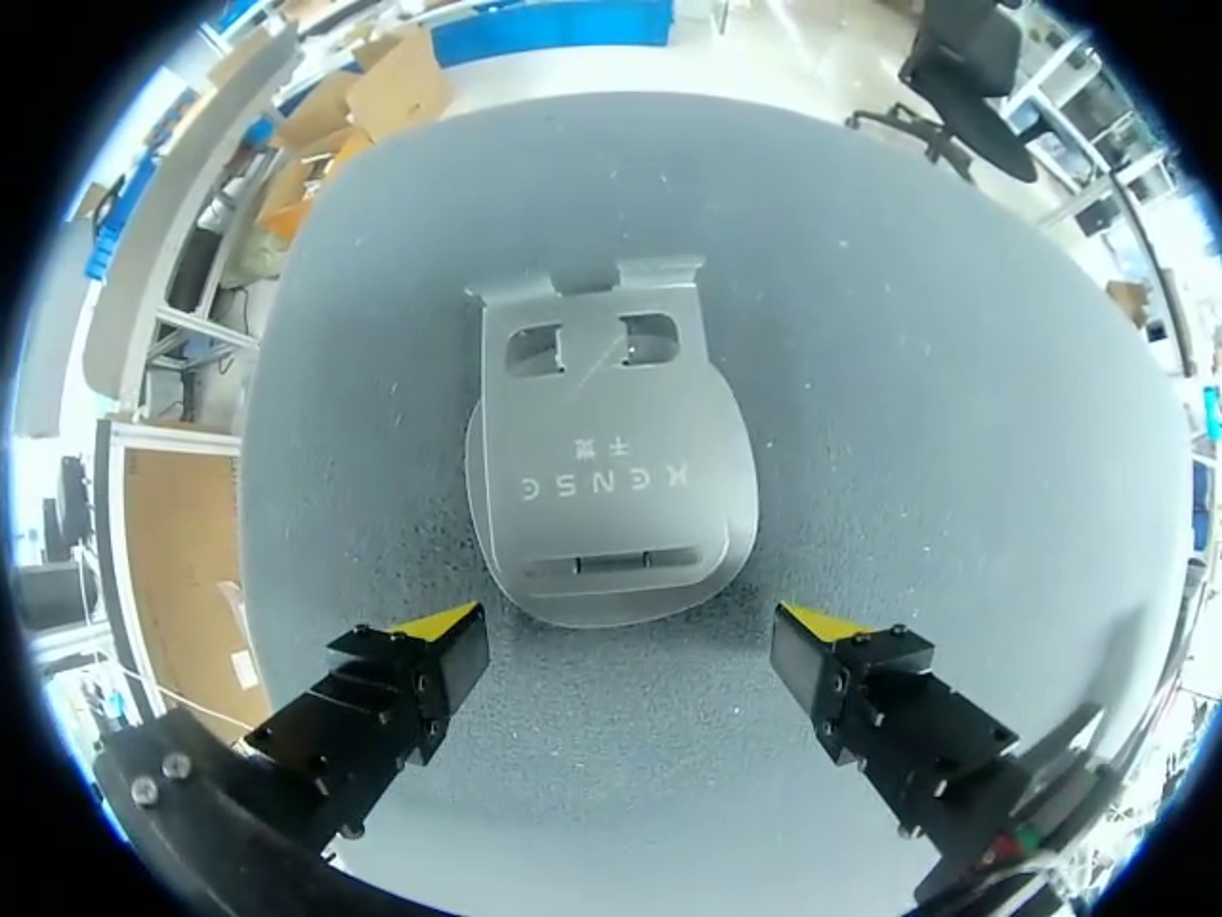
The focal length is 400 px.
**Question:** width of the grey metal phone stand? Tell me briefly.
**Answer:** My estimate is 87 mm.

